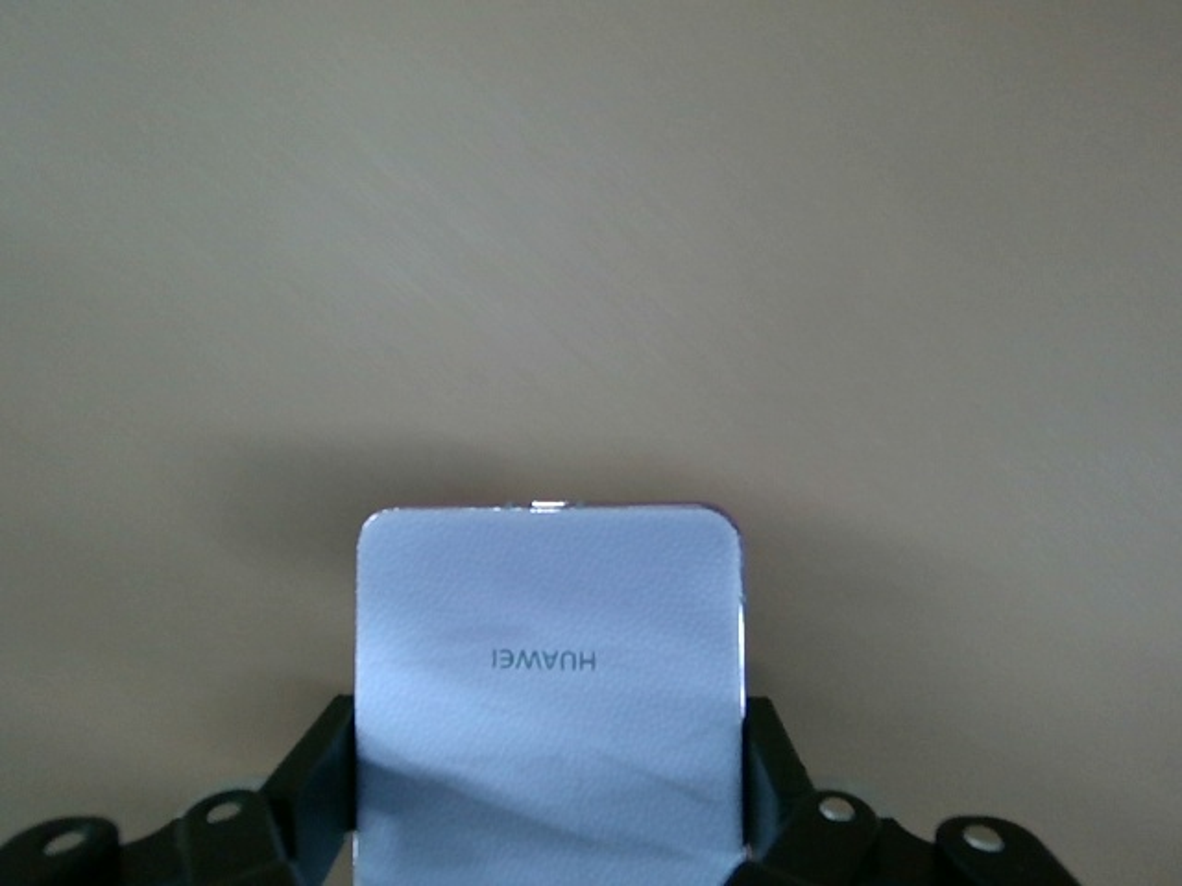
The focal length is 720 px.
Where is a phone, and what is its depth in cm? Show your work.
Pixel: (551, 693)
Edge pixels: (355, 694), (743, 694)
Apparent size = 743 − 355 = 388 px
True size ≈ 7.1 cm
Depth = focal length × true size / apparent size = 720 × 7.1 / 388 = 13.2 cm
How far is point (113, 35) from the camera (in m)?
0.182
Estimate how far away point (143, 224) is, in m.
0.187
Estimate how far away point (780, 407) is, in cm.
20.2
